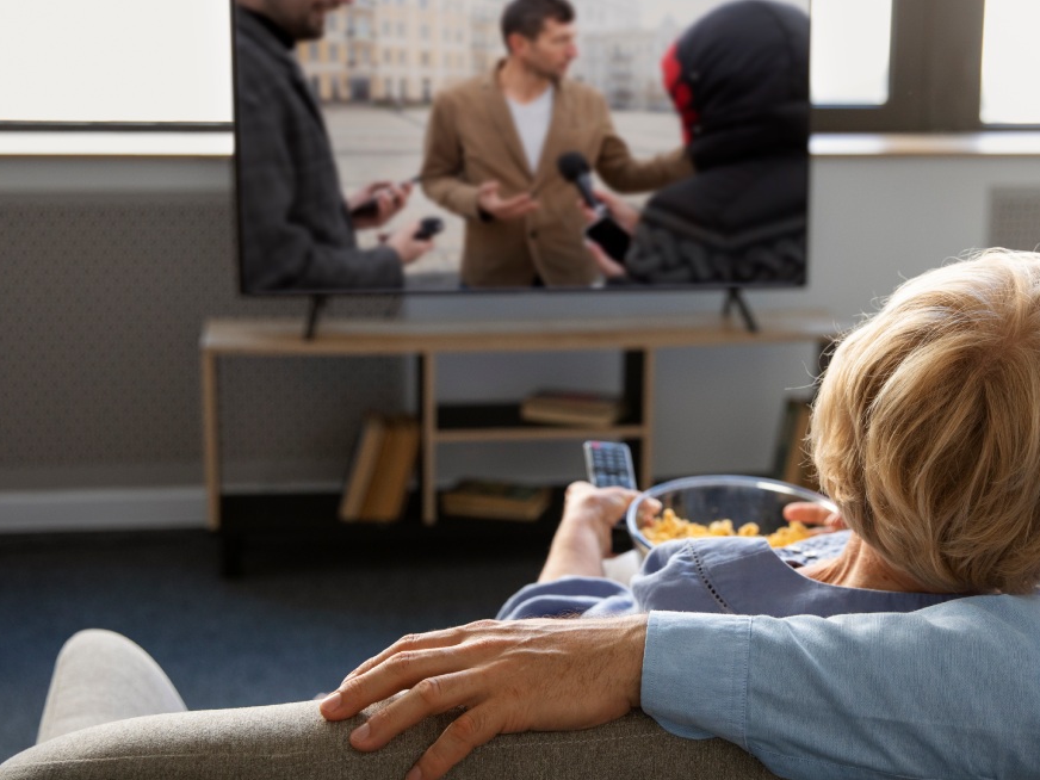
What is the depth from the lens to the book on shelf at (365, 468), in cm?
333.2
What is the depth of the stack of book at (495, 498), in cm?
341.4
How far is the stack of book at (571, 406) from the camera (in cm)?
342.6
